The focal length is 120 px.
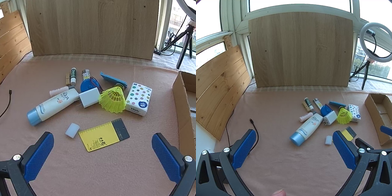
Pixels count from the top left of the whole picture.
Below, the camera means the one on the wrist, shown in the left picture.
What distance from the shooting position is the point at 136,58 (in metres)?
0.413

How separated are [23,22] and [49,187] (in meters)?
0.724

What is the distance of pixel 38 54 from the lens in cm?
49.0

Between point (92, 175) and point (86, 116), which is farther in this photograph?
point (86, 116)

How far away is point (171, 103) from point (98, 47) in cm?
32.8

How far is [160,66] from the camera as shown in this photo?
0.378 meters

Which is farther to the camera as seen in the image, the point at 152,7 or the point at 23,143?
the point at 152,7

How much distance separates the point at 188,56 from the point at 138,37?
0.332 m

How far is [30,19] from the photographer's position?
1.228ft

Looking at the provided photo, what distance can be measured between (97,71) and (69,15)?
256 mm

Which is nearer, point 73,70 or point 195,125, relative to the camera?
point 195,125

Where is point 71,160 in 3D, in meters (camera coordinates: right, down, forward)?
(-0.053, 0.124, 0.203)

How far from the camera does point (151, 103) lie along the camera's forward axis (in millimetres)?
275

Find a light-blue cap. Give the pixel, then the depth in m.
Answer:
(34,117), 0.242 m

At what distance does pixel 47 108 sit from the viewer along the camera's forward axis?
0.255 metres

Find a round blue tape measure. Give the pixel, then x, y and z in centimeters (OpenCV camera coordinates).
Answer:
[89, 85], at (-2.1, -3.2, 29.6)

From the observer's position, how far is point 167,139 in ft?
0.692

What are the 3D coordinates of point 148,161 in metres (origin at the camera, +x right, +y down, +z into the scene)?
(0.100, 0.126, 0.188)

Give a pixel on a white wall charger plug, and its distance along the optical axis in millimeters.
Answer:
(89, 97), 267 millimeters

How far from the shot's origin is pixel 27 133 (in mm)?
243

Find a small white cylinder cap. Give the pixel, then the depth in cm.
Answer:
[72,129], 23.7 cm

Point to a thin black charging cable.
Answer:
(9, 102)

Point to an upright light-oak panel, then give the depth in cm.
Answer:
(92,12), 33.3 cm
